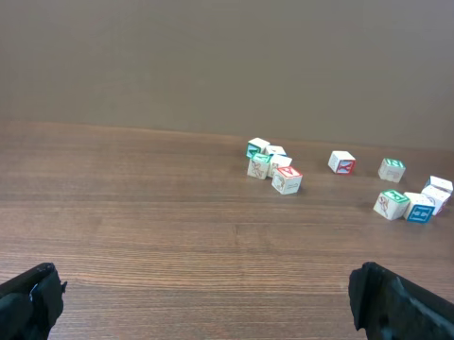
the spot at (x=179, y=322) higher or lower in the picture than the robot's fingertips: lower
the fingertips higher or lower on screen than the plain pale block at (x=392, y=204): lower
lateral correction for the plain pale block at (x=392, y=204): right
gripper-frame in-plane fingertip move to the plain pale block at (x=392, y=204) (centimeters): 24.7 right, 15.3 down
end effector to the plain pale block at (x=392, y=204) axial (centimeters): 28.5
